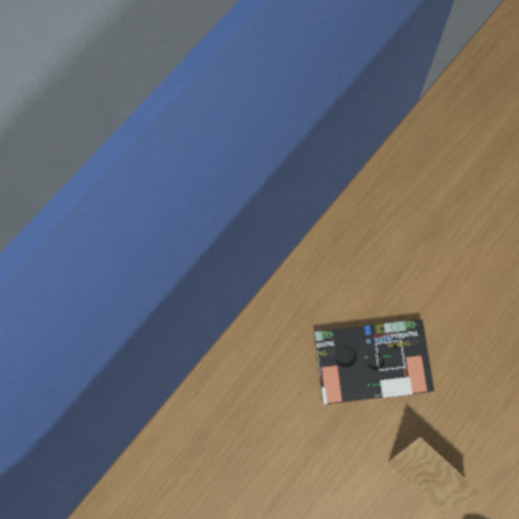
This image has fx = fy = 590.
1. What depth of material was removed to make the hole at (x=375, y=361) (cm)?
0.7 centimetres
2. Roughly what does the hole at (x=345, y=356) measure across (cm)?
2.3 centimetres
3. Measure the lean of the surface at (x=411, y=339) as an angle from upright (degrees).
90 degrees
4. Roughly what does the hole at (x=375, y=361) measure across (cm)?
1.8 centimetres
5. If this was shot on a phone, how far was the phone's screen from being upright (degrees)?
74 degrees
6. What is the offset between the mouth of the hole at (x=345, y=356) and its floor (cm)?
0.8 centimetres
